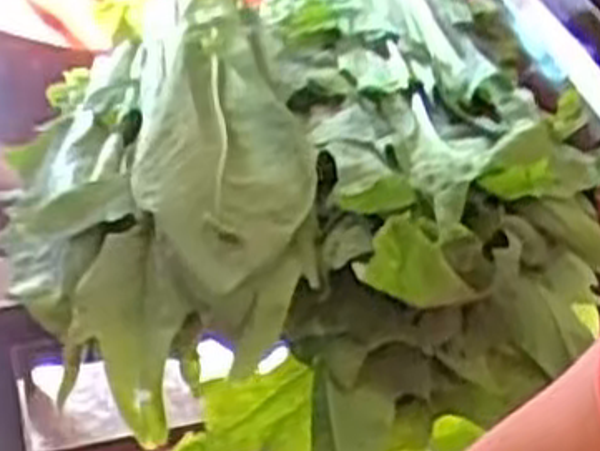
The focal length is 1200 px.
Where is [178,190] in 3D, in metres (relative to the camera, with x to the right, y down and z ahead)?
(-0.057, -0.016, 0.568)

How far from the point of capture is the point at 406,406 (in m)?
0.544

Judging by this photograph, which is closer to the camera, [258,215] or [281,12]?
[258,215]

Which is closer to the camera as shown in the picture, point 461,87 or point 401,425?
point 401,425

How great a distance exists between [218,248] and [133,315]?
2.06 inches

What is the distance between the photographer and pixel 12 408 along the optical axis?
0.635 metres

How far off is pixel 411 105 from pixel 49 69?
0.229 metres

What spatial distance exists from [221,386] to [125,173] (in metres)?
0.116

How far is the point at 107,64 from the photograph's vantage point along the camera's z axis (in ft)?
2.337

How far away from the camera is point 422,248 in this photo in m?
0.502

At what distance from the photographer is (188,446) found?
0.578m

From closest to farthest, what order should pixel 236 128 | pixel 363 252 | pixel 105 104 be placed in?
1. pixel 363 252
2. pixel 236 128
3. pixel 105 104

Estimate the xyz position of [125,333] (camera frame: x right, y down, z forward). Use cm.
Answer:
(-8.0, 5.0, 55.3)

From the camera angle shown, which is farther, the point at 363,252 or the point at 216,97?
the point at 216,97

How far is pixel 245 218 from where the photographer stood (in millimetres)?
541

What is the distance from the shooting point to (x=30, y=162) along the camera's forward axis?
0.649m

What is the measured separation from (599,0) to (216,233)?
0.296 metres

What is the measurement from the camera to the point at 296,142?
1.951 ft

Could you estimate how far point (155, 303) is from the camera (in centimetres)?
55.6

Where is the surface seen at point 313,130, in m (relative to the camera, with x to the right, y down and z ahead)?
(0.007, -0.047, 0.603)

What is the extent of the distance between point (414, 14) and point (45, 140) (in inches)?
8.31

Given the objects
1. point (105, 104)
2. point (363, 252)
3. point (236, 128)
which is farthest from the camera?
point (105, 104)

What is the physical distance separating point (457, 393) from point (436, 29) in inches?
8.23
